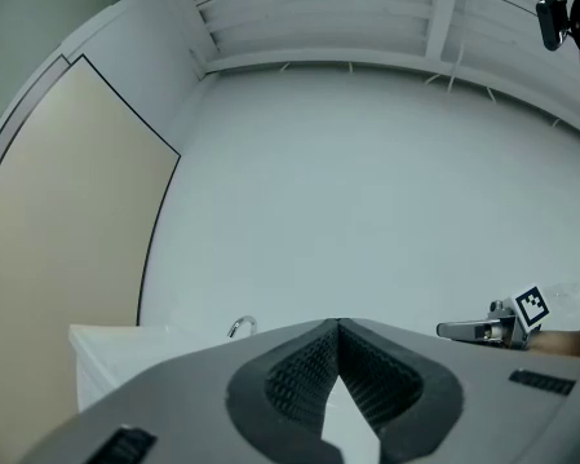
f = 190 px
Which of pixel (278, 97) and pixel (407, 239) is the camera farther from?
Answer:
pixel (278, 97)
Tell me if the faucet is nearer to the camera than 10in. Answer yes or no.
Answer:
no
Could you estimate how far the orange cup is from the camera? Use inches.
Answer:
no orange cup in view
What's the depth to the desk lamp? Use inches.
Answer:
not in this picture
